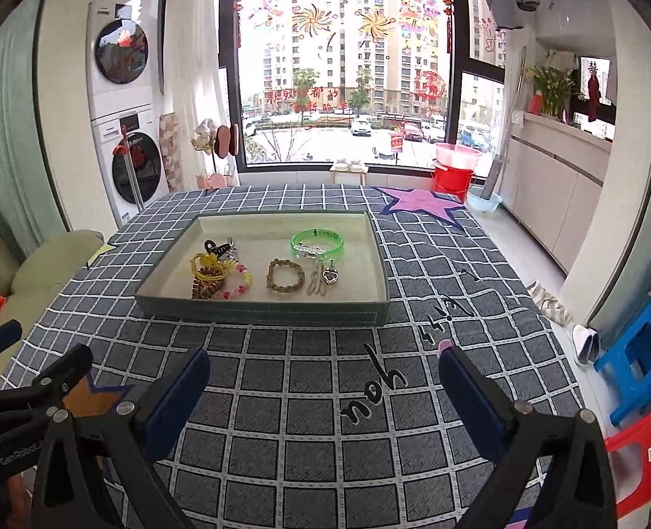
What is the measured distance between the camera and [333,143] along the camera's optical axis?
6.692 ft

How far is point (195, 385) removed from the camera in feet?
0.278

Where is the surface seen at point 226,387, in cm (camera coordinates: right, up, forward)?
(-8.8, -10.9, 21.1)

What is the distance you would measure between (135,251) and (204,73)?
1956 millimetres

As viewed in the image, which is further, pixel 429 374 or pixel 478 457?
pixel 429 374

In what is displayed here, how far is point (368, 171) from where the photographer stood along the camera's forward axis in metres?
2.056

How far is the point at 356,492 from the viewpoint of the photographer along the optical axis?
140mm

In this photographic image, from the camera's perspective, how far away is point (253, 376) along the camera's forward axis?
0.223 meters

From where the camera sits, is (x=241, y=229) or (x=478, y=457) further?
(x=241, y=229)

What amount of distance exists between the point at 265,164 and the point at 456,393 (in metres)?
2.306

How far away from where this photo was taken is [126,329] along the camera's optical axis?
0.256 metres

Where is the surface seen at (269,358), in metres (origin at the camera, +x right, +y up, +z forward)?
(-0.052, -0.087, 0.240)

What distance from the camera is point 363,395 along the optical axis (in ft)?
0.685

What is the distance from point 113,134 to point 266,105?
1209mm

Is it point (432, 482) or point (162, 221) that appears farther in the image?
point (162, 221)

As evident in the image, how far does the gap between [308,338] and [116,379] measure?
21.5cm

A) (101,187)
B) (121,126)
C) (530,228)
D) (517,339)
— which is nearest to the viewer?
(517,339)

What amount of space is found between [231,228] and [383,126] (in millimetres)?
1920

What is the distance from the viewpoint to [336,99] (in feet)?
6.011

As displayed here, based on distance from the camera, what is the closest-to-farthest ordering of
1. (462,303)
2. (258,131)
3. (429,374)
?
(429,374) → (462,303) → (258,131)

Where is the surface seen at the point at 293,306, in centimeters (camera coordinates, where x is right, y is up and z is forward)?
(-3.0, -4.0, 25.4)

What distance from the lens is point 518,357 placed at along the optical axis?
8.78 inches

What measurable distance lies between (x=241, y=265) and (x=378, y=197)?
13.47 inches
